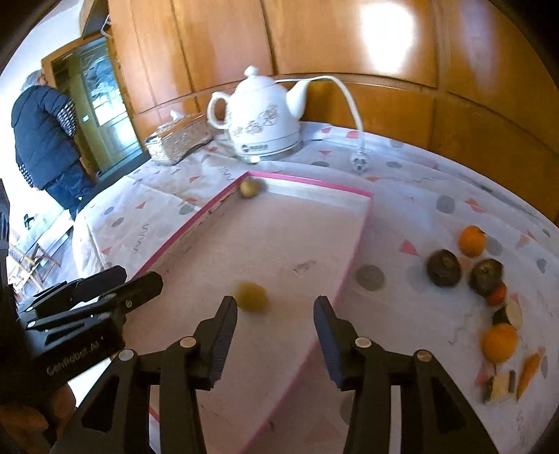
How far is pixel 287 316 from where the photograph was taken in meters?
0.17

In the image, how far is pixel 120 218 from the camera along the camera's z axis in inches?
14.31

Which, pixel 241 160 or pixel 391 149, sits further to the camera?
pixel 241 160

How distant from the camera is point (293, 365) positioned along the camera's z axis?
14.4cm

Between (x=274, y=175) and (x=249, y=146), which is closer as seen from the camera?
(x=274, y=175)

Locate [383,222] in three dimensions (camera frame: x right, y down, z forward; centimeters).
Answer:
(13.1, -2.5, 23.7)

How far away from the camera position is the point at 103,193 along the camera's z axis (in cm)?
50.6

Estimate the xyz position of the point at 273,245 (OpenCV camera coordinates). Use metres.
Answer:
(-0.001, 0.003, 0.235)

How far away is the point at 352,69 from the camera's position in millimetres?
309

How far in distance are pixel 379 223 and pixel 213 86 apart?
66.2cm

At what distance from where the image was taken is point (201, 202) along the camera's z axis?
1.080 ft

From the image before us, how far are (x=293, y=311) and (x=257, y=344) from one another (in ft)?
0.14

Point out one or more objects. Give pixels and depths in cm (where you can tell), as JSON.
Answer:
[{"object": "silver tissue box", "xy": [178, 141], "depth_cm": 49.2}, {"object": "pink-rimmed shallow tray", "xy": [196, 224], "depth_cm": 25.4}, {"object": "white electric kettle", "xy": [264, 119], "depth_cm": 34.1}, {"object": "person", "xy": [45, 140]}]

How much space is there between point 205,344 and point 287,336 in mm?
100

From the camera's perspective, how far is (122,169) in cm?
64.0

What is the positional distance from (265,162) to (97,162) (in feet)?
13.33

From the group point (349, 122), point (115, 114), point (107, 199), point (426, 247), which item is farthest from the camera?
point (115, 114)

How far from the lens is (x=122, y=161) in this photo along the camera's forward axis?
2939 mm
